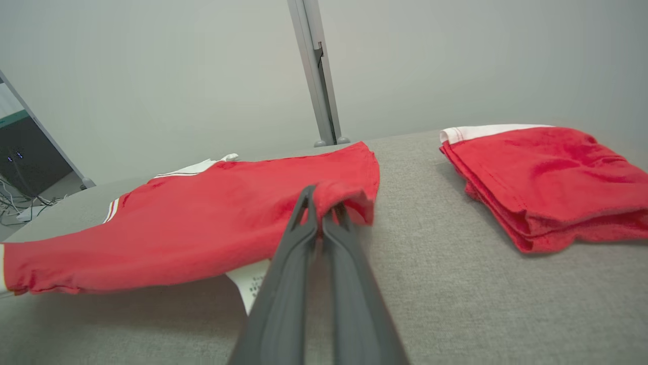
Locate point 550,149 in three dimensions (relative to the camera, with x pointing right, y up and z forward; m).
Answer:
(0.241, 0.033, 0.256)

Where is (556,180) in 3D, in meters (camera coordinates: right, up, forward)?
(0.208, 0.000, 0.214)

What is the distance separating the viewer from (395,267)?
0.208m

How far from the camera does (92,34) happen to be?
63.6 centimetres

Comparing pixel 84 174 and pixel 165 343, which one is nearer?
pixel 165 343

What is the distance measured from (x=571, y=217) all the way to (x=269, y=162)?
0.362m

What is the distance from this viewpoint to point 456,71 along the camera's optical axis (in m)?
0.600

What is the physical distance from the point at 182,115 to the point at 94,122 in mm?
332

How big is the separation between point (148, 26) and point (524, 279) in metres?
0.879

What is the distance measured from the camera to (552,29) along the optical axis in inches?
20.65

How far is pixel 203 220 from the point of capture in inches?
11.11

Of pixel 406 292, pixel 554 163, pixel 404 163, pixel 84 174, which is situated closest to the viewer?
pixel 406 292

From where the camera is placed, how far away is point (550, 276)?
0.582ft

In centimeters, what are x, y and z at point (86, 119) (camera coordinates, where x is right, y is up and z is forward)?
(-78.3, 20.0, 78.9)

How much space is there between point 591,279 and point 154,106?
95.8 cm

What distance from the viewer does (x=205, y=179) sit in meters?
0.396

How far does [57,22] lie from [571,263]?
1125 mm

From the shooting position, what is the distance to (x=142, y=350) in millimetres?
194

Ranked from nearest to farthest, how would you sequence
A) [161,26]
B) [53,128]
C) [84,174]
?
[161,26] < [53,128] < [84,174]

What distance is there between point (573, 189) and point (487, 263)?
0.097 metres

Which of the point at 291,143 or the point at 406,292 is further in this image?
the point at 291,143

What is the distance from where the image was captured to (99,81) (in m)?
0.711

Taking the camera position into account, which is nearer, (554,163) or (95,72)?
(554,163)
